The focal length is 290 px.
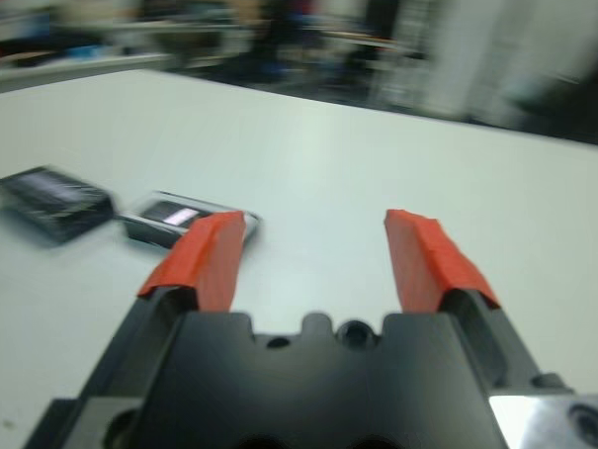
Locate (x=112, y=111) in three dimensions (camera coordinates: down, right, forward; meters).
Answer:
(-0.193, -0.319, 0.531)

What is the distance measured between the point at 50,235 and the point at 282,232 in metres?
0.19

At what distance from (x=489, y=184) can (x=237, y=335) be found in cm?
42.3

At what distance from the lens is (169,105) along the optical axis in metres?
0.58

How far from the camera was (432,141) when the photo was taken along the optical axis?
499 mm

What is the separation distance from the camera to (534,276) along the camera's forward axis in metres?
0.24

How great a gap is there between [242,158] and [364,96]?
3.38 metres

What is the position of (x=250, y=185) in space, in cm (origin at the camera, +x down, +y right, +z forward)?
(-4.4, -5.5, 34.2)

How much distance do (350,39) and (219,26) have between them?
1276 millimetres

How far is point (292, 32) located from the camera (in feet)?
7.54

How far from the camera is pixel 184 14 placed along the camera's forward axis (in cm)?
266.4

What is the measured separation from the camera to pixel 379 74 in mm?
3334

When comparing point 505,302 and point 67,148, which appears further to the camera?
point 67,148

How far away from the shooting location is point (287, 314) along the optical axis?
0.19m

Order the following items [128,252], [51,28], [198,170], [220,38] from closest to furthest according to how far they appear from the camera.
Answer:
[128,252]
[198,170]
[51,28]
[220,38]

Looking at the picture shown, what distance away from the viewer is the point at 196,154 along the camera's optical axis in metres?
0.40

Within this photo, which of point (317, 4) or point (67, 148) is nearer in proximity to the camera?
point (67, 148)

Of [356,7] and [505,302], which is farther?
[356,7]

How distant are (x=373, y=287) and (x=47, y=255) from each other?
0.25m

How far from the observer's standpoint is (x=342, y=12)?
3.46 metres

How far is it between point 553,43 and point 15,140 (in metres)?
3.59

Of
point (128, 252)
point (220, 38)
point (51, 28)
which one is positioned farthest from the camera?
point (220, 38)

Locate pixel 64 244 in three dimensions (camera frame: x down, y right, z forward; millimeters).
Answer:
(17, -187, 242)
